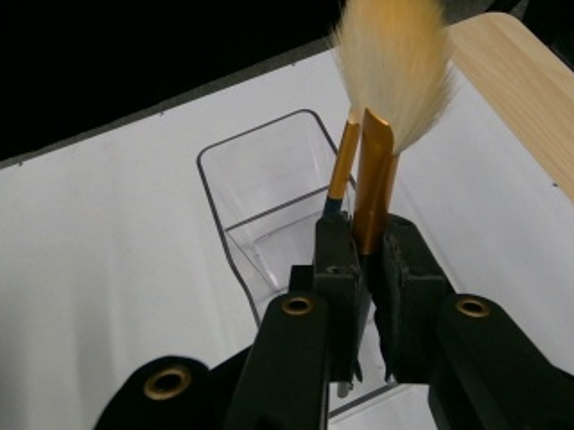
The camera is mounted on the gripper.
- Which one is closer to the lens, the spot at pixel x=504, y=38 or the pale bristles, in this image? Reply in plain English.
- The pale bristles is nearer the lens.
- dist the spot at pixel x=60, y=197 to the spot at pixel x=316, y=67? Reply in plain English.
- Roughly 24 centimetres.
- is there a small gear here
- no
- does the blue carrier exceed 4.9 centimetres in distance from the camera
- I don't see the blue carrier anywhere in the frame.
